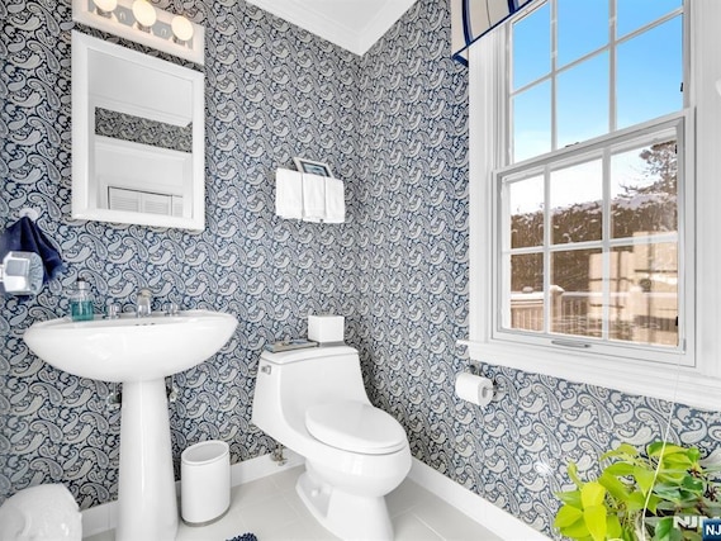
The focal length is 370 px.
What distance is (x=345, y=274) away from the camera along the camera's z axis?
7.19 feet

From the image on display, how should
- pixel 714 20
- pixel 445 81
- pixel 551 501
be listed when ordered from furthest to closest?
pixel 445 81
pixel 551 501
pixel 714 20

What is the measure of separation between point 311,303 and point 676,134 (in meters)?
1.62

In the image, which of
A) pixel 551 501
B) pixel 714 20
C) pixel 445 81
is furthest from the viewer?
pixel 445 81

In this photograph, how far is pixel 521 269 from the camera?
1.52 m

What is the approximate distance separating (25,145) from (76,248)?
415 millimetres

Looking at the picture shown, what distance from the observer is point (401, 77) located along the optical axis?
6.41 feet

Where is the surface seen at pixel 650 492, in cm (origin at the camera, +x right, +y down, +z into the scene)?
(65, 50, 86)

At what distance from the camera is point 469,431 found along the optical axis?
1.61 meters

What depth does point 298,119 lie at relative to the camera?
79.2 inches

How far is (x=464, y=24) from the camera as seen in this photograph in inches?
59.1

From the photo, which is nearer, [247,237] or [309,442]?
[309,442]

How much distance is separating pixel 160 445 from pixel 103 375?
398mm

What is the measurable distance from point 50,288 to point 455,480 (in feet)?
6.12

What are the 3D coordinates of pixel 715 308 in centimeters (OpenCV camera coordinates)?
(91, 10, 99)

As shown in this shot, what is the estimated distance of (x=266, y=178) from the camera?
1894mm

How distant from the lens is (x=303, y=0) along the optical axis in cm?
194

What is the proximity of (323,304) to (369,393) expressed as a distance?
1.94 ft

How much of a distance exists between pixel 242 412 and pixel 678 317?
5.76 feet

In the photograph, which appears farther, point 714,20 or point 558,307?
point 558,307

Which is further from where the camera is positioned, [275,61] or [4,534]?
[275,61]

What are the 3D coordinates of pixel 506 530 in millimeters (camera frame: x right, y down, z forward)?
(567, 1017, 1462)

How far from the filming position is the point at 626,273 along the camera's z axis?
122cm
